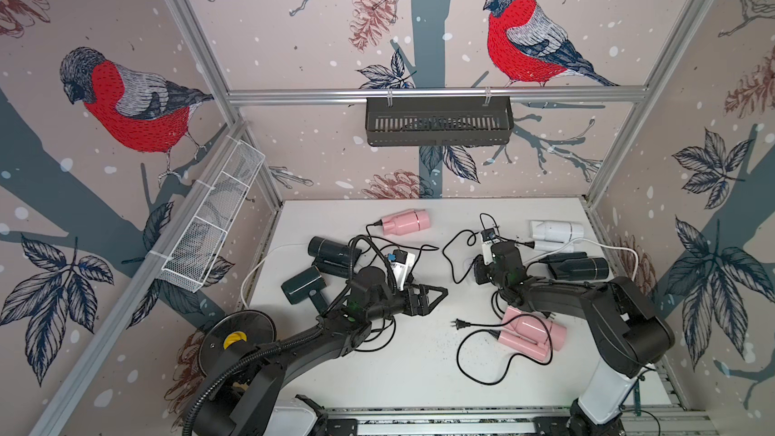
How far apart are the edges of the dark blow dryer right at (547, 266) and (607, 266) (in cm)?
17.0
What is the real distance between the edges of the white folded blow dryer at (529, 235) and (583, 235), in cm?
16.7
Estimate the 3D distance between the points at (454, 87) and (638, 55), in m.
0.492
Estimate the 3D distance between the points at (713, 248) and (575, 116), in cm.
52.1
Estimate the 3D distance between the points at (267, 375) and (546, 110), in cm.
99.7
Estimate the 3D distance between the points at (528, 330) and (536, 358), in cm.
7.3
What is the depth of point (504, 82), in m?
0.949
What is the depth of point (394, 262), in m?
0.754
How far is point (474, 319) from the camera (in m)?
0.923
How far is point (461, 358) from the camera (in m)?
0.863
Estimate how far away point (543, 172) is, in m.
1.198
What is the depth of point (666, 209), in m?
0.877
